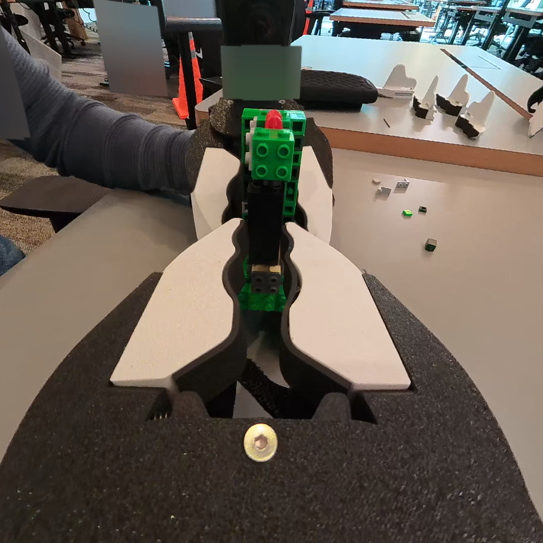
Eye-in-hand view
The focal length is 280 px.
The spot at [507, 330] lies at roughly 23.4 centimetres from the camera.
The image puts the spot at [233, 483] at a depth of 4.8 centimetres.
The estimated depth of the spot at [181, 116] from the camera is 225.5 centimetres.
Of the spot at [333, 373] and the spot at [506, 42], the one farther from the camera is the spot at [506, 42].
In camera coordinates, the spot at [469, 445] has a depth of 5.7 centimetres.
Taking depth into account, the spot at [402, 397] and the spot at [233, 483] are 3.8 centimetres apart.
